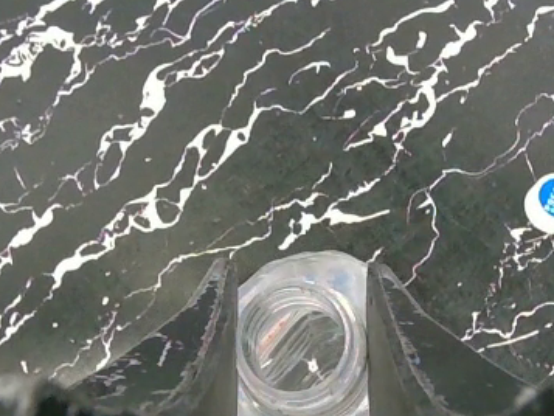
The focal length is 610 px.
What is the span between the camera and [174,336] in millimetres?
100

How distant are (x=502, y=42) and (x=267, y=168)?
165 mm

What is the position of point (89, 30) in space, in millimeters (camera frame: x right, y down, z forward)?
(-122, -116, 404)

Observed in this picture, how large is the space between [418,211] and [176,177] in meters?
0.14

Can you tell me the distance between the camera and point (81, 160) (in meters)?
0.37

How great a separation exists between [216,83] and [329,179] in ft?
0.31

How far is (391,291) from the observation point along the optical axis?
4.82 inches

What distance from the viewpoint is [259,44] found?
38.6 cm

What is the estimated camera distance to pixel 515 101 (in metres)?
0.35

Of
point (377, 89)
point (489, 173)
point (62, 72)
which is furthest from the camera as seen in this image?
point (62, 72)

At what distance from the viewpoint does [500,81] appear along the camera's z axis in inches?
14.11

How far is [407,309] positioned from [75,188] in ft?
0.98

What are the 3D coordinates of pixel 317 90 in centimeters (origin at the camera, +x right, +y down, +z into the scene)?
(2.5, -7.2, 37.1)

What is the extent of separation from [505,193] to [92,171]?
242mm

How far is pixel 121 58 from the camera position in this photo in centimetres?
39.4

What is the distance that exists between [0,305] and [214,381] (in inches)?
12.14

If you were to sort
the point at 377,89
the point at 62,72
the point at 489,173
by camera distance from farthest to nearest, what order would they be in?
1. the point at 62,72
2. the point at 377,89
3. the point at 489,173

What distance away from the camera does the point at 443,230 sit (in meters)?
0.33

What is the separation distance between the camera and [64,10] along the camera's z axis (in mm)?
412

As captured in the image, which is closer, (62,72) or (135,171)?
(135,171)

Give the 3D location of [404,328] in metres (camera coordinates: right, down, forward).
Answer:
(0.021, 0.020, 0.100)

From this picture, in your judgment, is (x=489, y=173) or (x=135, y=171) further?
(x=135, y=171)

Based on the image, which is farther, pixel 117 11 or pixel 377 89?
pixel 117 11
